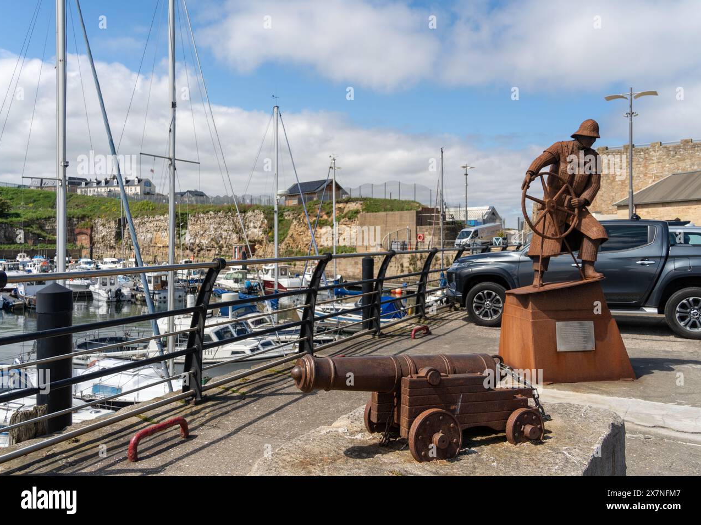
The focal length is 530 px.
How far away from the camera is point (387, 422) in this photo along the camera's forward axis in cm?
329

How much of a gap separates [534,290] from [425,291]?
4536 mm

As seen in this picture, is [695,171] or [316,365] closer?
[316,365]

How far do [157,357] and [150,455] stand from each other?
0.79 metres

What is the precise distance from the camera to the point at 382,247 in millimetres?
53717

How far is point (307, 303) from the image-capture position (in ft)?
21.6

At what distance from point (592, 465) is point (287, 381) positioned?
3465 mm

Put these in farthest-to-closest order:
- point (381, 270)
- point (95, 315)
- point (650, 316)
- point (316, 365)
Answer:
point (95, 315)
point (650, 316)
point (381, 270)
point (316, 365)

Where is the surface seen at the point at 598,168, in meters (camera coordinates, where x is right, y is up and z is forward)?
(2.83, 1.08, 6.01)

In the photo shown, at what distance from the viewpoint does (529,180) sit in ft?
19.5

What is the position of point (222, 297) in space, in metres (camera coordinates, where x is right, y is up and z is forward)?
(-8.97, -2.44, 36.82)

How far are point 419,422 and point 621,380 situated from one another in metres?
3.97

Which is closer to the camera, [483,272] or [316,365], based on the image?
[316,365]

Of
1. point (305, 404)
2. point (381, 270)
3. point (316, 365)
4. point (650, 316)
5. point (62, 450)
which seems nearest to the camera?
point (316, 365)

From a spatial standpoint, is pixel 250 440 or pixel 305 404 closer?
pixel 250 440

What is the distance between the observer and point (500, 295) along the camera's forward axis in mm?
9311

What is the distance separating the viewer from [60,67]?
12.3 meters

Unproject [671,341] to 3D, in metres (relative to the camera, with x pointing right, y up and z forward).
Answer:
(4.98, -1.24, 8.18)

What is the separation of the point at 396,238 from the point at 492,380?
51930 mm

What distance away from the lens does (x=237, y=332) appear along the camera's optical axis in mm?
21940

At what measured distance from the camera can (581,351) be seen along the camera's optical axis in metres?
5.82

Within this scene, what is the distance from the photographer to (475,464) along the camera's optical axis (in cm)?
303

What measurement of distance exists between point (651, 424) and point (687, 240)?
6504 mm
